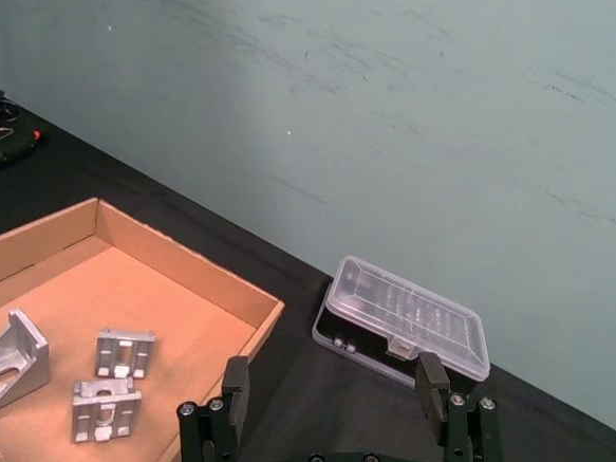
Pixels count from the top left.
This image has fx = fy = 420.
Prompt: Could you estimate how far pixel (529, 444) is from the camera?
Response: Approximately 384 millimetres.

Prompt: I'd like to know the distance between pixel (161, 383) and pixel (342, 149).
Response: Approximately 502 millimetres.

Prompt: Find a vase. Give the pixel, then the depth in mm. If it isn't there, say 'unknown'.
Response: unknown

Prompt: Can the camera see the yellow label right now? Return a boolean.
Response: False

